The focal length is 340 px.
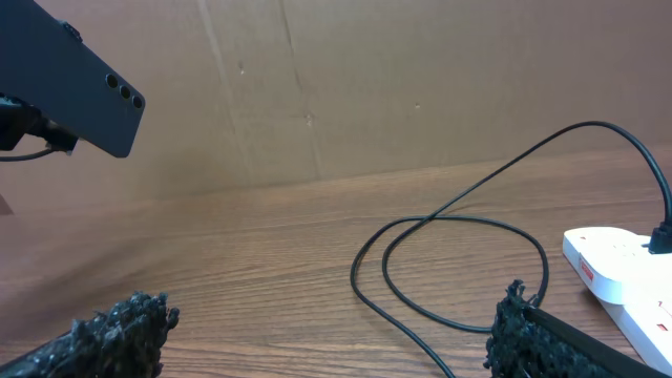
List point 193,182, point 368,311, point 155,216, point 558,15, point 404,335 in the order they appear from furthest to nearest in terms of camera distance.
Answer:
point 193,182 → point 155,216 → point 558,15 → point 368,311 → point 404,335

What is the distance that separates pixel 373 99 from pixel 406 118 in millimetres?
67

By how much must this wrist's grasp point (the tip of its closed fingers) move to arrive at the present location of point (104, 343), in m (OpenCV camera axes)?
(-0.046, -0.003, -0.026)

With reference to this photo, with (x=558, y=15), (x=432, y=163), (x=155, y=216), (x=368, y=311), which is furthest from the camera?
(x=155, y=216)

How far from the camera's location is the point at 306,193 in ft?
2.04

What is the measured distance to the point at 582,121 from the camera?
544mm

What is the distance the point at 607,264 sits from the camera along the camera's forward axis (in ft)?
0.87

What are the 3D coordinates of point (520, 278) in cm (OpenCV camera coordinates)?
(18.8, 9.1, 34.0)

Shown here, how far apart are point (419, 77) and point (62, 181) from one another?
0.83 metres

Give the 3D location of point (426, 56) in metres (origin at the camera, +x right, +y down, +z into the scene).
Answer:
(0.150, -0.211, 0.545)

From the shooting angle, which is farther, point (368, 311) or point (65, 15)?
point (65, 15)

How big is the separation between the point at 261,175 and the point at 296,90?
188 mm

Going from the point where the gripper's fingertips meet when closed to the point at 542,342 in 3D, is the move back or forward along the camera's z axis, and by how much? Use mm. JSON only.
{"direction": "back", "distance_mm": 20}

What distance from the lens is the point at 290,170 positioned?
2.209 feet

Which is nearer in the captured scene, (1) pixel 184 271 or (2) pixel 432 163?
(1) pixel 184 271

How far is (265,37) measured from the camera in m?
0.58

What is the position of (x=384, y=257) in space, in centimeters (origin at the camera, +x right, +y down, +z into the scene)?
(6.2, 8.4, 40.6)

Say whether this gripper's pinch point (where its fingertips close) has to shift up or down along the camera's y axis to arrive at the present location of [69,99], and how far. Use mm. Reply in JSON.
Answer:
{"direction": "up", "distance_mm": 110}

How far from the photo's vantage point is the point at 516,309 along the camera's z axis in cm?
8.6

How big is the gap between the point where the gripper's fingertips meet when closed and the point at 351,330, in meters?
0.25

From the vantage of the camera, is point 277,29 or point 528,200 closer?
point 528,200

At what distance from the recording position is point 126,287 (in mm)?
463

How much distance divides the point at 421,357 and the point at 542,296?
0.427ft

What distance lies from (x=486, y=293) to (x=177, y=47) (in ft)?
2.05

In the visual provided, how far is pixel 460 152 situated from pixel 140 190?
680 mm

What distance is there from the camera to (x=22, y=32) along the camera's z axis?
255mm

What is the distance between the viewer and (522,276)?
1.121 feet
